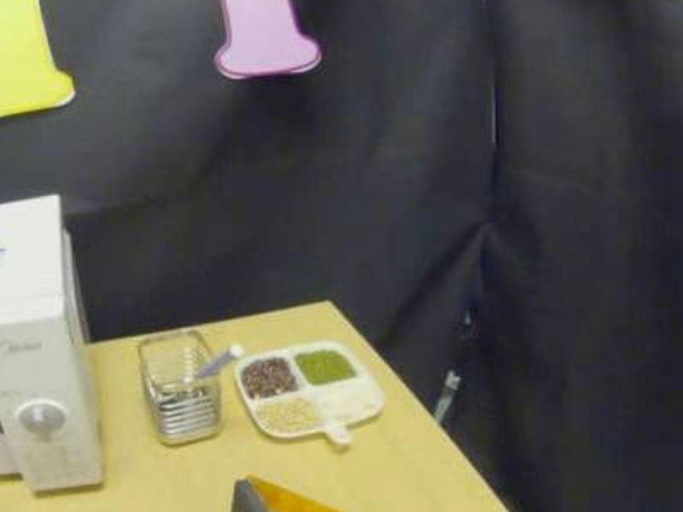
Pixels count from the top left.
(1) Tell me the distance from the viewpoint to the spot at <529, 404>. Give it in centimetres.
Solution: 100.6
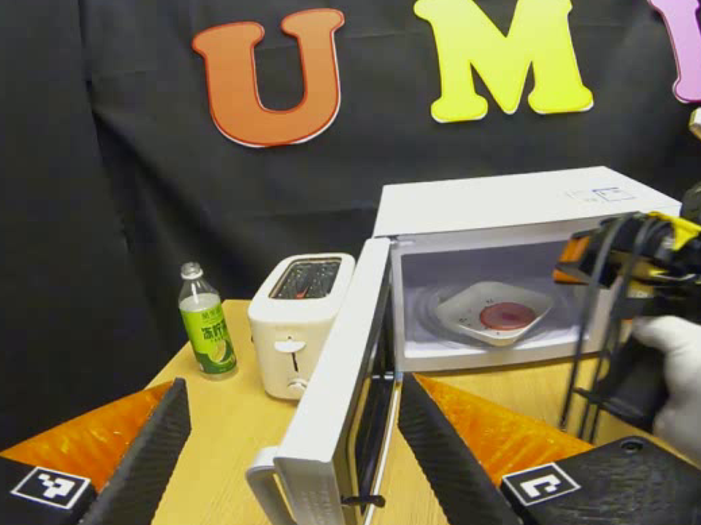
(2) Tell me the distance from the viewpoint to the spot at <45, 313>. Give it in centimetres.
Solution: 68.0
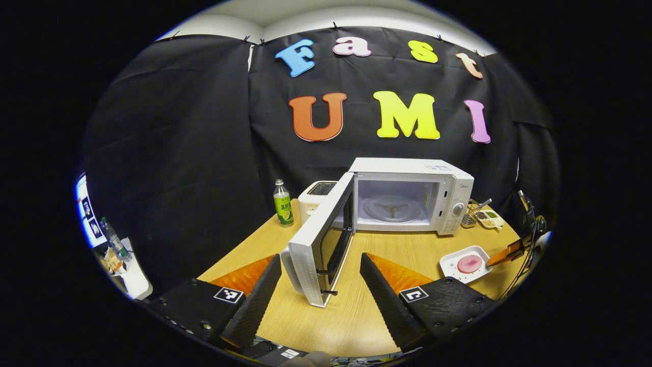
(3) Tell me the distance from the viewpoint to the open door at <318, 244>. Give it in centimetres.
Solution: 19.7
